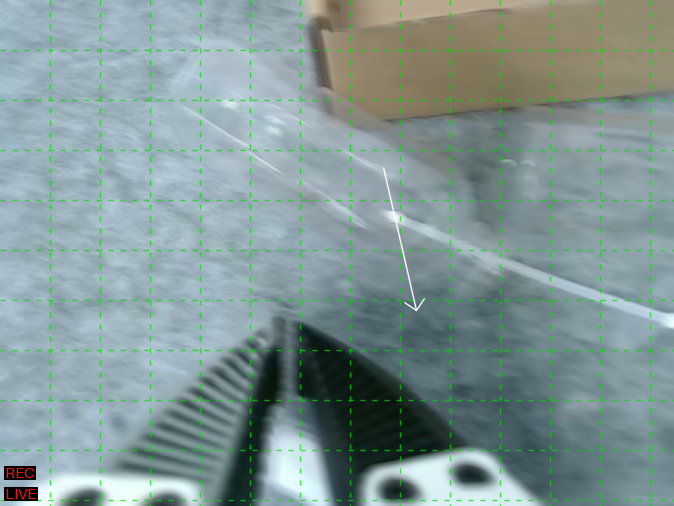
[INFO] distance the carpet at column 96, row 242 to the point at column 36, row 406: 5.8 cm
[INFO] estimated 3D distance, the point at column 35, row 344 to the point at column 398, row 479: 14.5 cm
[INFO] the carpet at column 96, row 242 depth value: 16.9 cm
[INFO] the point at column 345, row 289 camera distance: 15.8 cm
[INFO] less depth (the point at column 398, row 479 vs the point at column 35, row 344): the point at column 398, row 479
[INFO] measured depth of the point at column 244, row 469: 8.8 cm
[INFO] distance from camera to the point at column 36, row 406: 16.1 cm
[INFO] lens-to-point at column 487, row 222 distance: 16.2 cm
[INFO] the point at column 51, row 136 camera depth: 18.3 cm
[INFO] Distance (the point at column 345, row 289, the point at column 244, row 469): 7.8 cm
